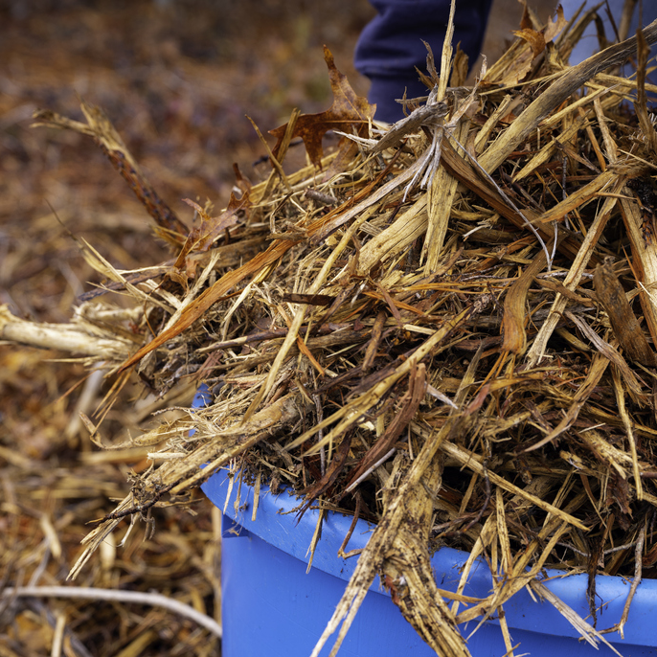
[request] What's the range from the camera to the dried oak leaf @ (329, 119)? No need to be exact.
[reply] It's roughly 82 centimeters from the lens.
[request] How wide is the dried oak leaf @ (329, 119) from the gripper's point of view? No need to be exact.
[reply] roughly 7 centimeters
